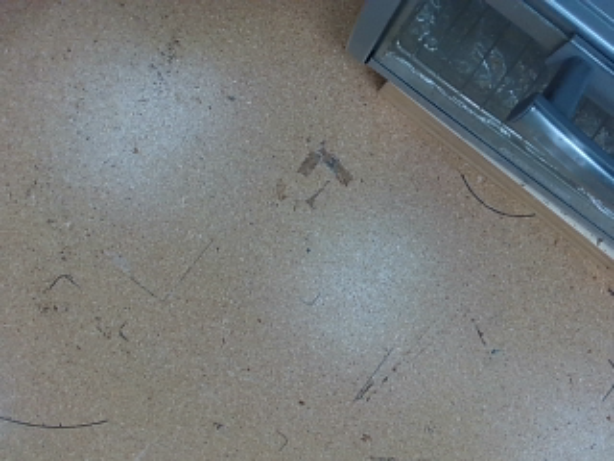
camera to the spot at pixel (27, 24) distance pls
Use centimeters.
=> 50.3 cm.
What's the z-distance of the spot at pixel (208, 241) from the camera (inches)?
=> 20.7 in.
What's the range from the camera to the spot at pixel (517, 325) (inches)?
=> 21.3 in.
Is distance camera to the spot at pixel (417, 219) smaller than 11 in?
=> No.
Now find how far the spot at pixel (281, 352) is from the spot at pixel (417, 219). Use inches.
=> 6.8 in.
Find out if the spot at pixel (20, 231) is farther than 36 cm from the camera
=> Yes.
